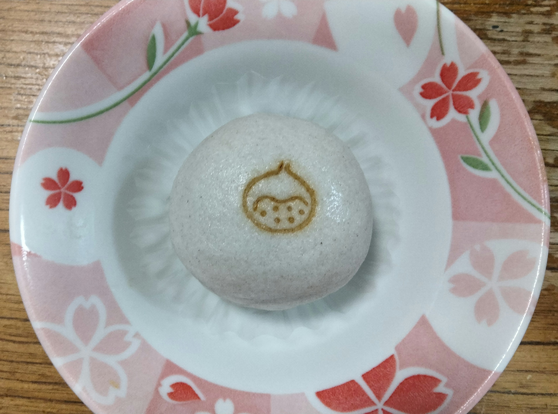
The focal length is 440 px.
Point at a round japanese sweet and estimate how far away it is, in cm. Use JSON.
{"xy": [272, 212], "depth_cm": 11.3}
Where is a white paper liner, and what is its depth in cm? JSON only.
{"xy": [166, 168], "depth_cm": 13.7}
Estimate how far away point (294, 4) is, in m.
0.11
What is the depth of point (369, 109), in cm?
13.2
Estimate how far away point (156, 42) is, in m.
0.11
